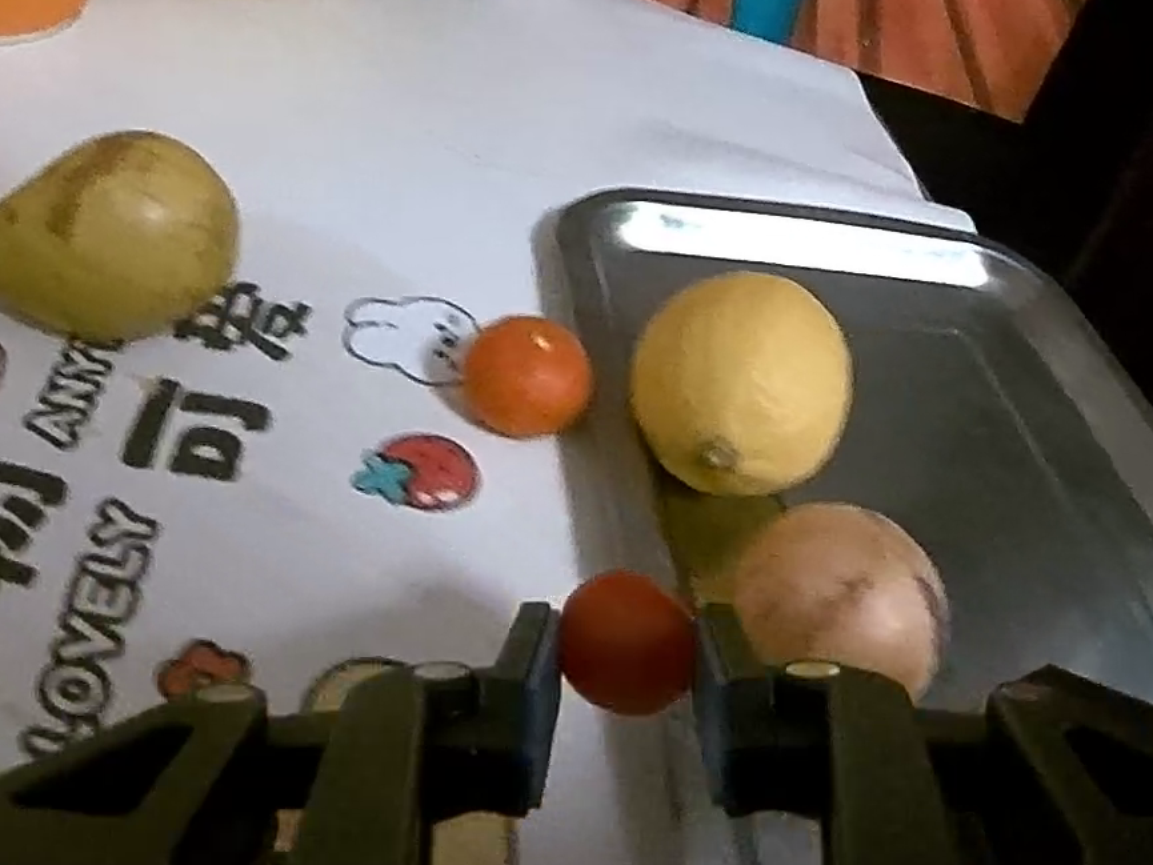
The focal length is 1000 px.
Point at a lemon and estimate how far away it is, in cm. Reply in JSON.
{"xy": [745, 364], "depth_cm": 23.1}
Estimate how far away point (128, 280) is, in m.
0.213
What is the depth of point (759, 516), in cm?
25.5
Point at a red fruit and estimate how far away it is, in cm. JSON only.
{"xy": [627, 641], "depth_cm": 14.7}
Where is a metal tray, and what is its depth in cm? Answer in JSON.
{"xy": [1079, 545], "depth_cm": 27.9}
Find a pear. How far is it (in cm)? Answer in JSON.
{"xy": [123, 232], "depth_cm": 20.8}
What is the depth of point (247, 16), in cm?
41.4
